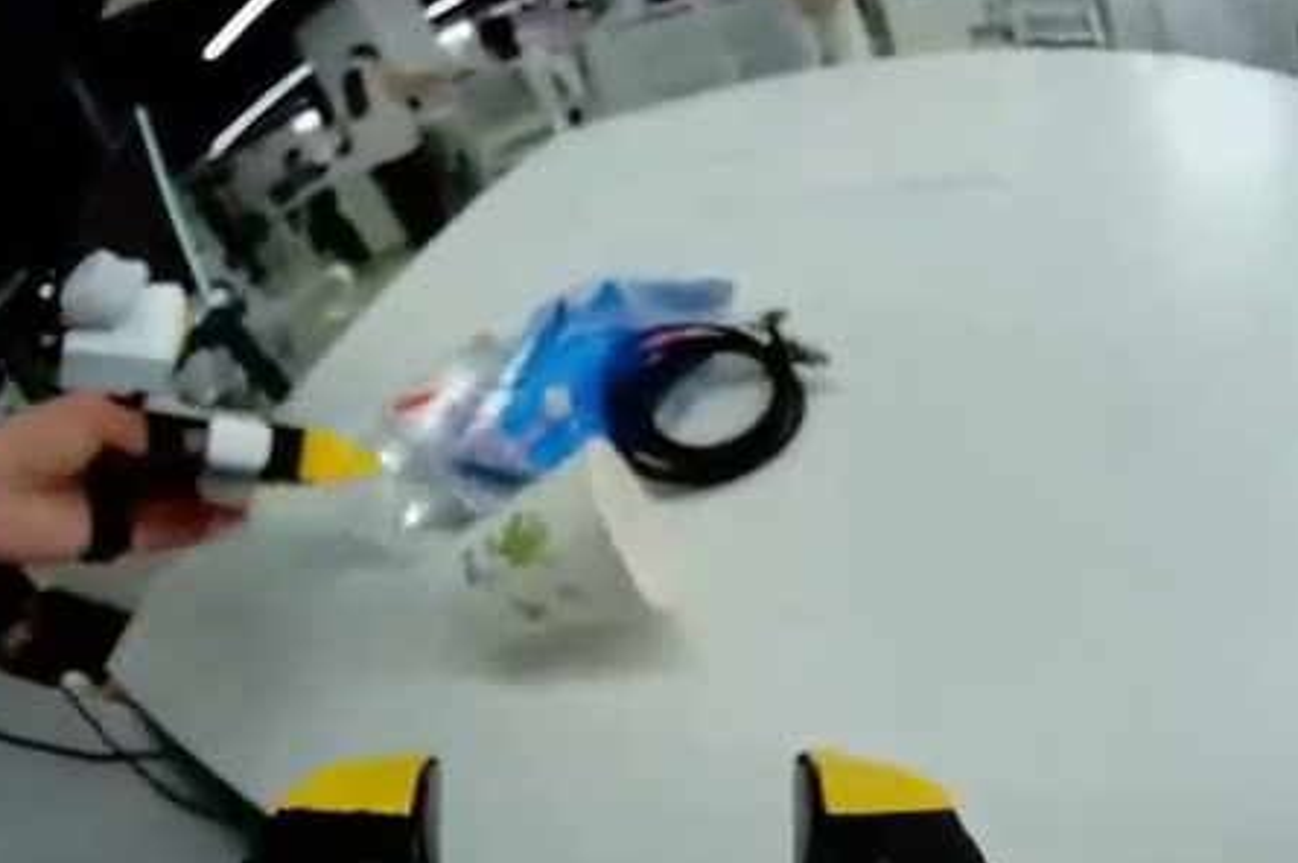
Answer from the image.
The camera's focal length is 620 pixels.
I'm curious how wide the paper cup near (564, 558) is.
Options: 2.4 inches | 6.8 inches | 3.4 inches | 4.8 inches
2.4 inches
